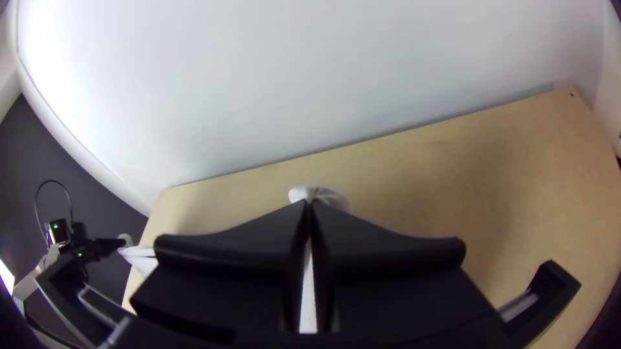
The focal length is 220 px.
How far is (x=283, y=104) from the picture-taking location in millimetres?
354

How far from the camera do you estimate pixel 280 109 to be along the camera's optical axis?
363 mm

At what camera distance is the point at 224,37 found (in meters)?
0.273

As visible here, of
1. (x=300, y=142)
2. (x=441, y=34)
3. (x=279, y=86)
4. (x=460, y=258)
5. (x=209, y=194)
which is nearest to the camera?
(x=460, y=258)

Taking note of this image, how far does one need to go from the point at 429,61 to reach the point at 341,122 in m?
0.175

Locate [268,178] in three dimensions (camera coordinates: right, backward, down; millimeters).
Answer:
(-79, -421, 60)

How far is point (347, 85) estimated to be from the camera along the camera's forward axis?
314mm

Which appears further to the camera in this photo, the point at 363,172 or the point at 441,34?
the point at 363,172

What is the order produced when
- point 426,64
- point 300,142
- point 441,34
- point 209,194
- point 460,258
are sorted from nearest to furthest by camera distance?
1. point 460,258
2. point 441,34
3. point 426,64
4. point 300,142
5. point 209,194

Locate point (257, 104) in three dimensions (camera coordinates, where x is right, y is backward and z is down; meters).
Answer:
(-0.086, -0.359, -0.072)

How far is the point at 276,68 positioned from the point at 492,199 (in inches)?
13.13

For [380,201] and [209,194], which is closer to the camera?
[380,201]

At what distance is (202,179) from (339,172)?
0.430 m

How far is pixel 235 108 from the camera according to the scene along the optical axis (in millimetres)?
371

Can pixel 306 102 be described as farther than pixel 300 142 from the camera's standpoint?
No

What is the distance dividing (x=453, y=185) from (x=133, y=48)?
54.9cm

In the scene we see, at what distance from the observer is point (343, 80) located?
30.8cm

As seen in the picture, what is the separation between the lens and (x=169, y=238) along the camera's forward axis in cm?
3.8

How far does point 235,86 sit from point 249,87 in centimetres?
2.5

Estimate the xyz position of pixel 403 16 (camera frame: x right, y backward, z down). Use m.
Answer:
(0.116, -0.223, -0.163)

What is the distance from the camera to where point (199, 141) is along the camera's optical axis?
454 mm

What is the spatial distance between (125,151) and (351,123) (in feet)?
2.321

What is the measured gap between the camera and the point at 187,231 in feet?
1.485
